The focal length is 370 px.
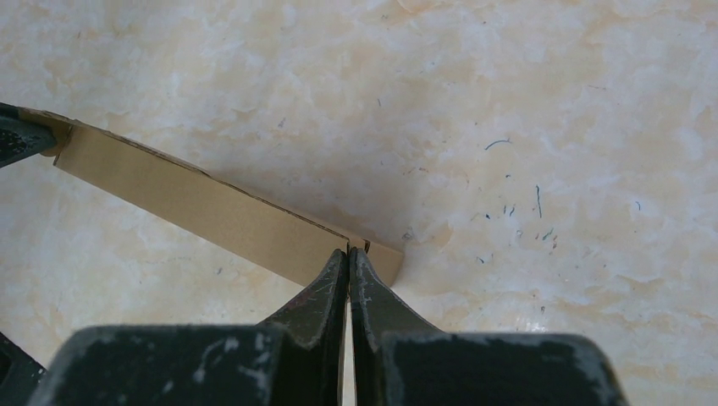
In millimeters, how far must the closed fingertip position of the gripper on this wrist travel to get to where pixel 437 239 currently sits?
153

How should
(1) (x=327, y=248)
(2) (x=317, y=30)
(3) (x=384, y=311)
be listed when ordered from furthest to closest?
(2) (x=317, y=30)
(1) (x=327, y=248)
(3) (x=384, y=311)

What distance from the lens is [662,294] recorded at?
247mm

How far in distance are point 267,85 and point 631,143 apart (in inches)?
12.08

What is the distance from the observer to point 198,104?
0.362 meters

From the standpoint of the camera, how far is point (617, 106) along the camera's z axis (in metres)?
0.274

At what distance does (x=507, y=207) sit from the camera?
27.9 cm

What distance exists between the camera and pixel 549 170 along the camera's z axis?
27.7 centimetres

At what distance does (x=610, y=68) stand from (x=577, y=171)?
8.6 cm

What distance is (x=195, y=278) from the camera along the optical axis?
1.083ft

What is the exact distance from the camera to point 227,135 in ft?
1.140

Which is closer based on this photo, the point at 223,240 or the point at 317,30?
the point at 223,240

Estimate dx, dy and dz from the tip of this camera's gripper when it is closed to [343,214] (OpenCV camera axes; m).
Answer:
(-0.009, -0.013, 0.159)

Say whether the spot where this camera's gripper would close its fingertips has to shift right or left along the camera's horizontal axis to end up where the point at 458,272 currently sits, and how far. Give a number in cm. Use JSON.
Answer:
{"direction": "right", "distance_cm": 8.0}

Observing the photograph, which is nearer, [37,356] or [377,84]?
[377,84]

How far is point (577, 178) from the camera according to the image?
0.272 meters

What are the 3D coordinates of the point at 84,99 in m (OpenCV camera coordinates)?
(-0.302, -0.117, 0.398)

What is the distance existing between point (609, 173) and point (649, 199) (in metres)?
0.031

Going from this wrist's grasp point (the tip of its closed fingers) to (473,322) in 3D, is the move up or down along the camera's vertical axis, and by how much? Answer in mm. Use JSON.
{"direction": "down", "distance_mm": 66}

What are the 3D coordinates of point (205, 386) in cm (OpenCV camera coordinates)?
(-1.3, 1.5, 3.0)

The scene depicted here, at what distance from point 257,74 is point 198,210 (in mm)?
210

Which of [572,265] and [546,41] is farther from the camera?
[546,41]

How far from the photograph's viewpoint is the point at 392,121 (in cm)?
31.2

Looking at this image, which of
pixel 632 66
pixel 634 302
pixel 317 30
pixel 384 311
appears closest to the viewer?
pixel 384 311

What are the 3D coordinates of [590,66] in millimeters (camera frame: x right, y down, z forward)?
(181, -109, 283)

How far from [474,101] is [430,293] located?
0.160 meters

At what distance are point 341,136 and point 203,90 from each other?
15.6cm
